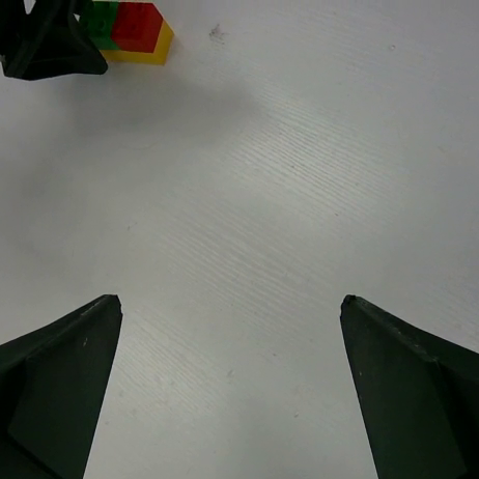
Prompt: Along the approach axis only, how far from the fingertips to the red lego? Measure in meters. Reply in plain English.
Response: The forward offset of the red lego from the gripper's fingertips along the tool axis is 0.257 metres.

Prompt: Is the red lego left or right of the robot hand? Reply in plain English.
Response: Horizontally, the red lego is offset from the gripper to the left.

